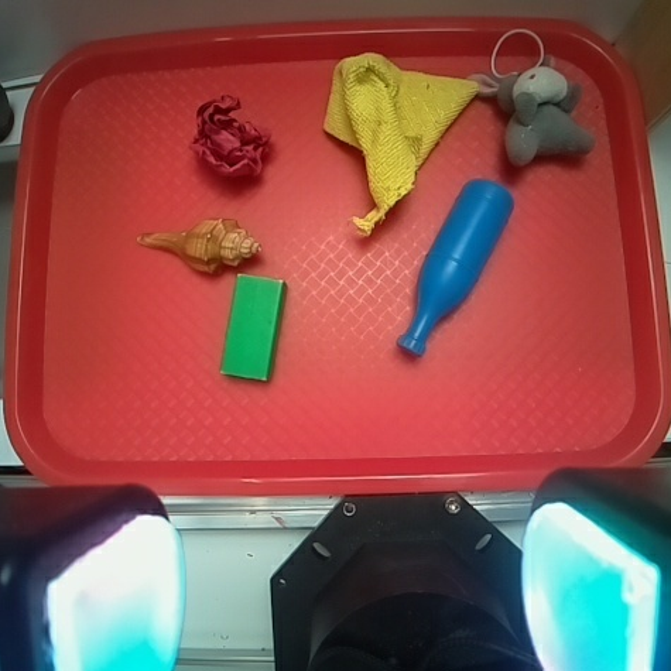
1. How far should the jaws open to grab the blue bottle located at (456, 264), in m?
0.034 m
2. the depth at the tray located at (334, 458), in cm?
28.5 cm
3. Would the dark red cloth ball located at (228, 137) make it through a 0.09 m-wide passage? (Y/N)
Y
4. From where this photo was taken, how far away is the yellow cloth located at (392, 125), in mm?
263 mm
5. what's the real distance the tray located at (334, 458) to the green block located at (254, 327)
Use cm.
9.3 cm
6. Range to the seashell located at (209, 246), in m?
0.271 m
